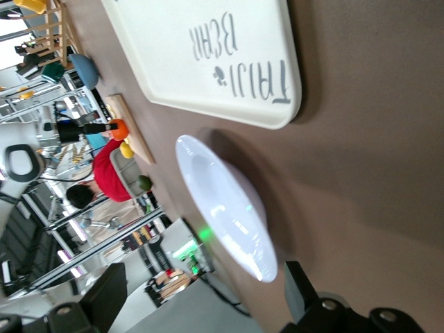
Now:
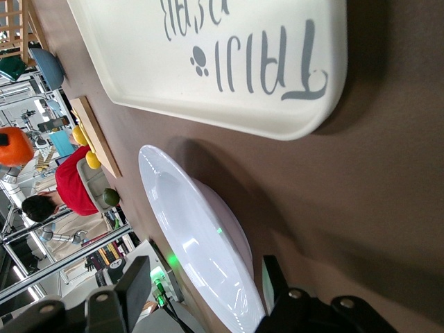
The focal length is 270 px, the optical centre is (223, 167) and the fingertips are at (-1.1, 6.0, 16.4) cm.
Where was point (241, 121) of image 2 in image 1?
[248, 117]
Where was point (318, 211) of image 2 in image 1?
[302, 173]
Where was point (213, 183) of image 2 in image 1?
[234, 161]
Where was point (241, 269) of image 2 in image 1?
[258, 224]
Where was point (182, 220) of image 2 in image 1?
[212, 193]
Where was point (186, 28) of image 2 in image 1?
[209, 54]
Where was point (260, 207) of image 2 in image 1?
[268, 175]
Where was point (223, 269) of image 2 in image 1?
[245, 226]
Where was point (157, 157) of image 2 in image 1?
[191, 144]
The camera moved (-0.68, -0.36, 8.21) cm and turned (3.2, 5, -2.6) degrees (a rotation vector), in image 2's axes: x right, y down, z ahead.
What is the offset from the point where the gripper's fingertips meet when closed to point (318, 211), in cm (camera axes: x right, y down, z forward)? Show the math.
Same point in image 1: (302, 173)
Lens distortion: small
Corrected for the turn = (302, 173) rotated by (-3.2, -5, 2.6) degrees = (277, 191)
Shift in x = 277 - 318 = -41 px
Pixels from centre = 277 - 223 = 54 px
Depth = (focal length * move right - pixels from centre * move ahead) / shift = (270 * (-0.68) - 54 * 8.21) / (-41) = (-183.6 - 443.34) / (-41) = -626.94 / (-41) = 15.3 cm
Right of the camera = (x - centre x) * depth / focal length = (318 - 223) * 15.3 / 270 = 5.4 cm
Down from the camera = (y - centre y) * depth / focal length = (211 - 167) * 15.3 / 270 = 2.5 cm
From the fingertips = (right, down, depth) - fingertips = (5.4, 2.5, 15.3) - (-1.1, 6.0, 16.4) = (6.5, -3.5, -1.1) cm
Between the fingers? no
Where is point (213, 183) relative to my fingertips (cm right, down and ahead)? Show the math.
Same point in image 1: (234, 161)
Lens distortion: small
Corrected for the turn = (234, 161) rotated by (-3.2, -5, 2.6) degrees = (210, 176)
Shift in y = 176 - 183 = -7 px, too small to triangulate
Depth by eye ~ 24.8 cm
Right of the camera = (x - centre x) * depth / focal length = (213 - 223) * 24.8 / 270 = -0.9 cm
Down from the camera = (y - centre y) * depth / focal length = (183 - 167) * 24.8 / 270 = 1.5 cm
From the fingertips = (right, down, depth) - fingertips = (-0.9, 1.5, 24.8) - (-1.1, 6.0, 16.4) = (0.2, -4.5, 8.4) cm
Between the fingers? no
